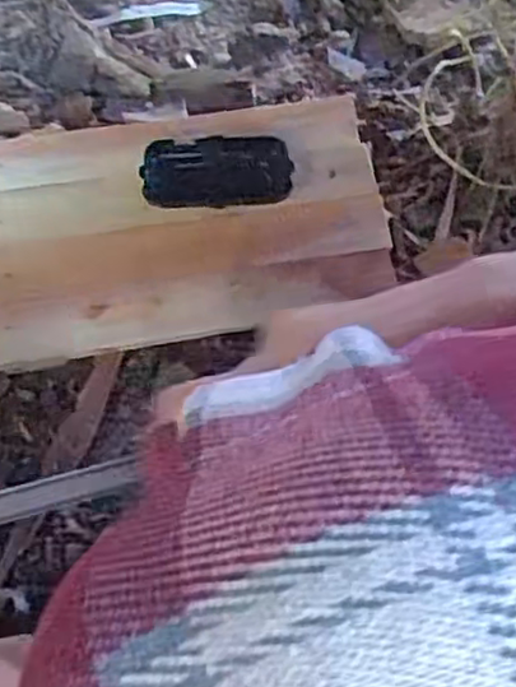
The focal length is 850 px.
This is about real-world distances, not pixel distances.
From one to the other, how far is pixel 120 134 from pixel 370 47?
37.5 centimetres

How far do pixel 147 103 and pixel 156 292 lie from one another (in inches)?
10.29

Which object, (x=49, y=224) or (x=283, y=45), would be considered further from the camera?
(x=283, y=45)

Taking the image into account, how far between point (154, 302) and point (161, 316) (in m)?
0.011

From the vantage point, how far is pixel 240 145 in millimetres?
644

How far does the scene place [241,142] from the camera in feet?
2.110

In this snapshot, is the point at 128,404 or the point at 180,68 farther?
the point at 180,68

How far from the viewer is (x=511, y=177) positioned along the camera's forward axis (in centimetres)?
69.6

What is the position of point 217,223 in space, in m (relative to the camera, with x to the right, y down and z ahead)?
(-0.031, -0.092, 0.645)

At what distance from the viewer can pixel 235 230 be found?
25.29 inches

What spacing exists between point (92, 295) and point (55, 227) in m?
0.063

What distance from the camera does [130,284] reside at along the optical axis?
62.8 centimetres

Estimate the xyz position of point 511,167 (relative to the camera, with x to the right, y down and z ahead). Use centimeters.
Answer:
(21.1, -14.6, 68.9)

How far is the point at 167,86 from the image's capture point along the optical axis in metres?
0.803

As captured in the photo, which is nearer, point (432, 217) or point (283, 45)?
point (432, 217)

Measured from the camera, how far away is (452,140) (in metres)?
0.784

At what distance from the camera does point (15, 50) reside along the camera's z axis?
870 mm

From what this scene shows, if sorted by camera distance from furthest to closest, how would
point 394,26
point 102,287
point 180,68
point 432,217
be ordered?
point 394,26 → point 180,68 → point 432,217 → point 102,287

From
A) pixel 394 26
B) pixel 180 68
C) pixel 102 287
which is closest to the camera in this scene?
pixel 102 287

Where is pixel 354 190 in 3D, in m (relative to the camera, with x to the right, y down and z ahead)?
(0.076, -0.120, 0.656)

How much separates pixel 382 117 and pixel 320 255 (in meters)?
0.242

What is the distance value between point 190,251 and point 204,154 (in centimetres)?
7.6

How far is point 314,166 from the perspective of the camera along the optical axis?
65.6cm
